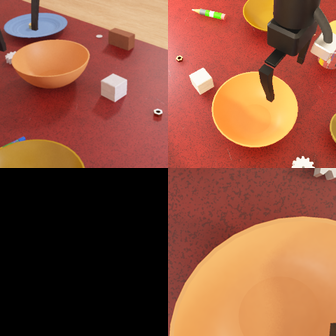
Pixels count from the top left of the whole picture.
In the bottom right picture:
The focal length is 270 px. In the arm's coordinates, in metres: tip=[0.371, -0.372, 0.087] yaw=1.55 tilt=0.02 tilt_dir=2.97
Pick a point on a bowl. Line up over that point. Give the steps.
Bowl: at (276, 281)
Spot straight below the gripper: (219, 281)
Offset right in the image: about 0.054 m
Offset up in the image: about -0.004 m
Image right, in the arm's axes = (cos(yaw), sin(yaw)) = (cos(1.55), sin(1.55)) = (0.021, 1.000)
Image up, in the arm's axes = (-sin(yaw), cos(yaw)) = (-1.000, 0.021)
Move = offset right * image right + offset up * image up = 0.054 * (0.021, 1.000) + (-0.004) * (-1.000, 0.021) = (0.005, 0.054) m
Goal = tip + move = (0.371, -0.372) + (0.005, 0.054) = (0.376, -0.318) m
Distance to move = sqrt(0.005^2 + 0.054^2) = 0.054 m
Lined up before the move (within 0.02 m)? 0.054 >= 0.02, so no
